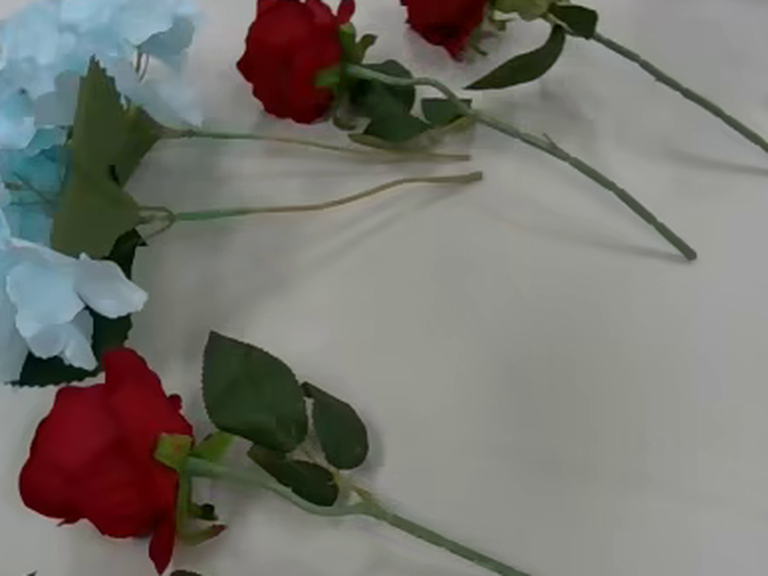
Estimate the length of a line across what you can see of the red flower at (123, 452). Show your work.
Actual size ~ 6.8 cm
Edges: (91, 520), (159, 381)
Size in the image = sqrt((159 - 91)**2 + (520 - 381)**2) = 155 px
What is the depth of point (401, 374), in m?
0.411
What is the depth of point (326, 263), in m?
0.450
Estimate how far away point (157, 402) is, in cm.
33.5
